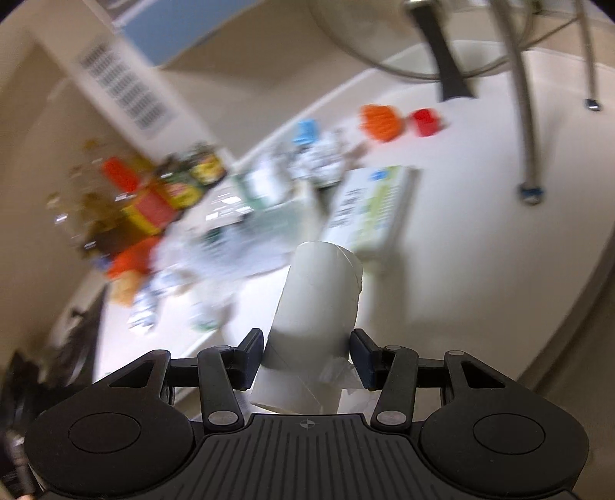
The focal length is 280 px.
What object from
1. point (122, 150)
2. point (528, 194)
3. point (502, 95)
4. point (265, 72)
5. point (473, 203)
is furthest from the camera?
point (122, 150)

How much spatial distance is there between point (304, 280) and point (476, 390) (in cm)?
10.2

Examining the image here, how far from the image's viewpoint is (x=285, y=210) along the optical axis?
33.9 centimetres

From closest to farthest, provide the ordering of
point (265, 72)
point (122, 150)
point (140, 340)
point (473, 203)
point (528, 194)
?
point (528, 194) < point (473, 203) < point (265, 72) < point (140, 340) < point (122, 150)

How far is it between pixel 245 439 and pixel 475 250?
0.230 metres

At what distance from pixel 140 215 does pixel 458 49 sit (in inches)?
28.88

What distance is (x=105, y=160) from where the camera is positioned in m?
0.470

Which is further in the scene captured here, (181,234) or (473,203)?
(181,234)

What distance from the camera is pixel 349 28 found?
1.205 ft

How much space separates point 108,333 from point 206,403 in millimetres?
640

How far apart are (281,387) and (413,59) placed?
590mm

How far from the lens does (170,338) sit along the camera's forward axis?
14.70 inches

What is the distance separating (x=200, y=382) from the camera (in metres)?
0.073

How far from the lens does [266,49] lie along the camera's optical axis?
354mm

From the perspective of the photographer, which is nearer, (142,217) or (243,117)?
(243,117)

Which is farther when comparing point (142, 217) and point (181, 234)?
point (142, 217)

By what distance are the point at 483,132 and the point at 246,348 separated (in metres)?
0.356

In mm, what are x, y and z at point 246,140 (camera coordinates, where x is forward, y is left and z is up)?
(432, 96, 205)

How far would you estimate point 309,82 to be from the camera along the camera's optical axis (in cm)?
41.3

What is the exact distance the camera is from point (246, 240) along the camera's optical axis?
0.328 meters

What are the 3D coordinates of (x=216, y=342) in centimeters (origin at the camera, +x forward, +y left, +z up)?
(33.3, 10.9, -9.2)

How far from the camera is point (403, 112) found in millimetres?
392

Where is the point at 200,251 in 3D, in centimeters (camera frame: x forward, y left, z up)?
(33.5, 12.7, 1.8)
